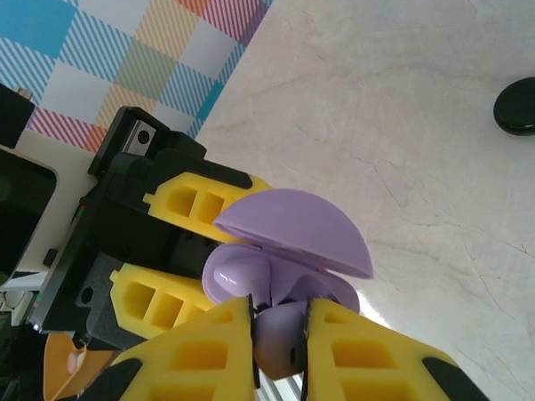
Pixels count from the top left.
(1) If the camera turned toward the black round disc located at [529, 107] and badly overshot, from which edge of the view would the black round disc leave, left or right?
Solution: Left
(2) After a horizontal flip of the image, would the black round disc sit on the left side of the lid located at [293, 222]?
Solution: Yes
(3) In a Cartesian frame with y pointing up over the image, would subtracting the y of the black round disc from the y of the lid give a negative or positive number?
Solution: Negative
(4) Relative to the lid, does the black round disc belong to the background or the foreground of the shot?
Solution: The background
